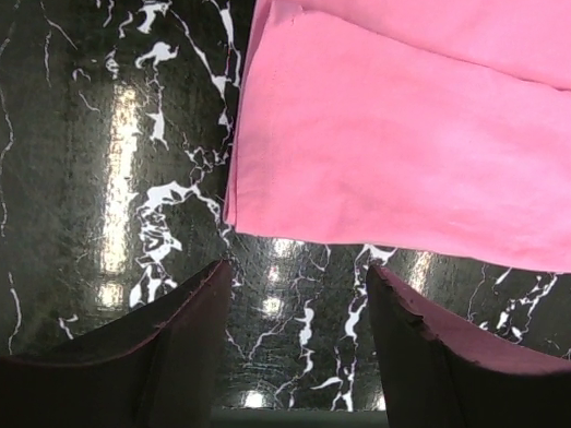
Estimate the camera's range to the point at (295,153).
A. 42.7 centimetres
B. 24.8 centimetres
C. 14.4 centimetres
B.
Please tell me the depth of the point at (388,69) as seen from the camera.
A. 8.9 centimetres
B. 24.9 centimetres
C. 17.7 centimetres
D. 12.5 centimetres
B.
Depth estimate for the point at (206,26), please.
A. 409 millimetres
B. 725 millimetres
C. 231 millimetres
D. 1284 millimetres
C.
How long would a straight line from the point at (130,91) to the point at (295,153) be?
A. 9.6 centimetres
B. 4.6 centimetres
A.
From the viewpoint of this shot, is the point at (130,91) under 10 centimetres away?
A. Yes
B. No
B.
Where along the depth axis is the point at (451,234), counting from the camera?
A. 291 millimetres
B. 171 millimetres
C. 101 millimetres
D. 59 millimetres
A.
